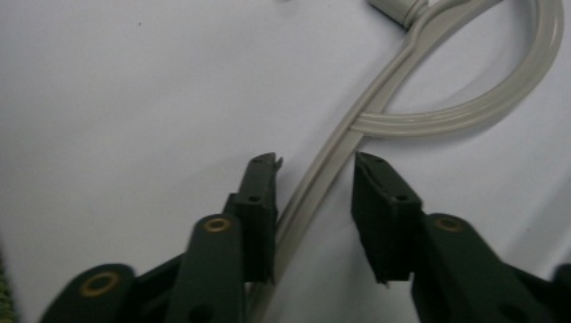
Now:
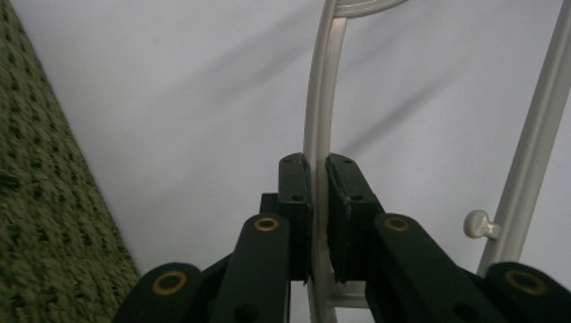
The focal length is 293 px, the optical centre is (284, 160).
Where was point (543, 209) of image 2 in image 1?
out of view
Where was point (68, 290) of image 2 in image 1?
out of view
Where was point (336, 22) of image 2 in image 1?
moved
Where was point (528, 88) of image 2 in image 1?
out of view
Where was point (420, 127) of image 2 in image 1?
out of view
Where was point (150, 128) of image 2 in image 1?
[125, 196]
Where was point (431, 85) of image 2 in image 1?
out of view
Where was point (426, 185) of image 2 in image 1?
out of view
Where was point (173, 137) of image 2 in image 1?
[166, 219]
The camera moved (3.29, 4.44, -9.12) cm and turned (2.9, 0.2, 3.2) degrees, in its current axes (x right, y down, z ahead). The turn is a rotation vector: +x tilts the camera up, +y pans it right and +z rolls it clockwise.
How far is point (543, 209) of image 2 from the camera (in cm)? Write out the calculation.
Same point in image 1: out of view, so can't triangulate
Estimated depth ≈ 17.1 cm
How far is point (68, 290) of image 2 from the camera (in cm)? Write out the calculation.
Same point in image 1: out of view, so can't triangulate
Estimated depth ≈ 11.0 cm
